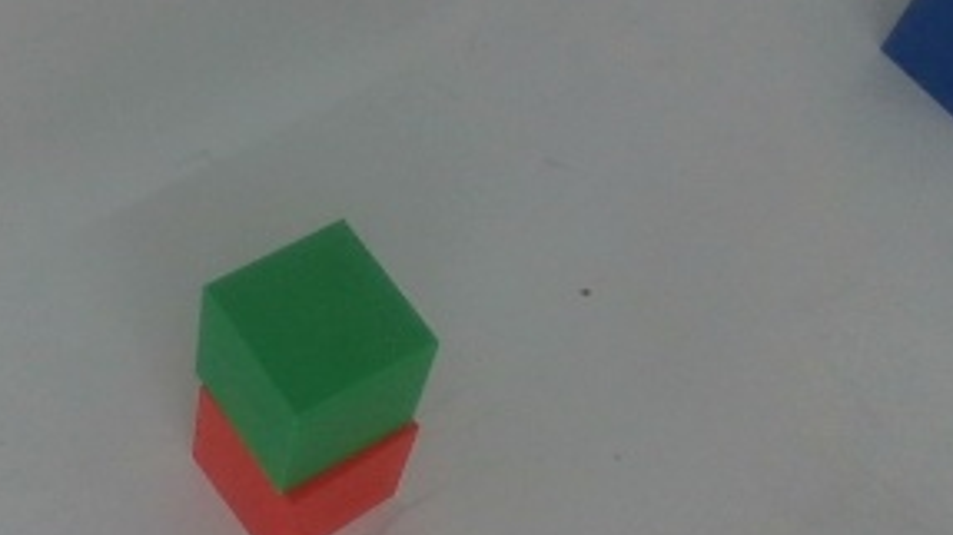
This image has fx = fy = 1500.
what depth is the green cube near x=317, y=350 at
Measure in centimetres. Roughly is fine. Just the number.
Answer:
42
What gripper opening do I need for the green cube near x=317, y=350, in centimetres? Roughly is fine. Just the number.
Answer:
6
